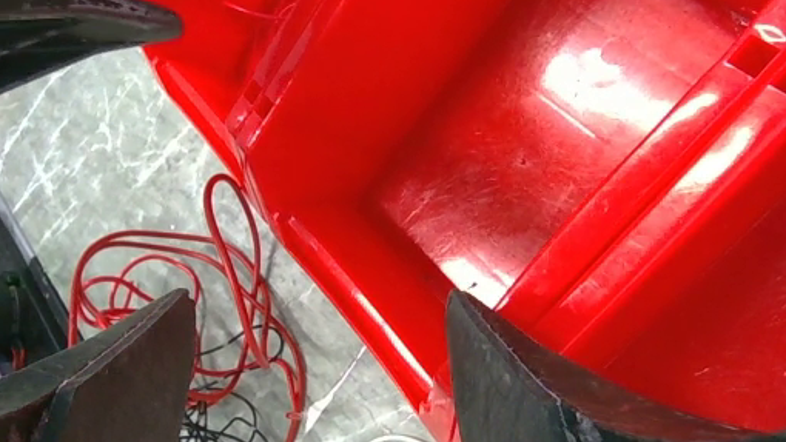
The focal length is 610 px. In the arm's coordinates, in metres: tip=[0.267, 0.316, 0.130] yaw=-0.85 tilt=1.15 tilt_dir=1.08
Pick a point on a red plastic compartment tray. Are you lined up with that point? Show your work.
Red plastic compartment tray: pixel (523, 87)
Spot straight below the gripper: (507, 309)
Error right in the image ≈ 0.011 m
Error up in the image ≈ 0.086 m
Image right, in the arm's axes = (cos(yaw), sin(yaw)) = (cos(-0.85), sin(-0.85)) = (0.660, -0.751)
Image up, in the arm's axes = (-sin(yaw), cos(yaw)) = (0.751, 0.660)
Move = error right × image right + error up × image up = 0.011 × (0.660, -0.751) + 0.086 × (0.751, 0.660) = (0.072, 0.048) m
New position = tip + move = (0.267, 0.316) + (0.072, 0.048) = (0.339, 0.364) m
Length of the move = √(0.072² + 0.048²) = 0.087 m
Lined up (within 0.02 m)? 0.087 ≥ 0.02, so no
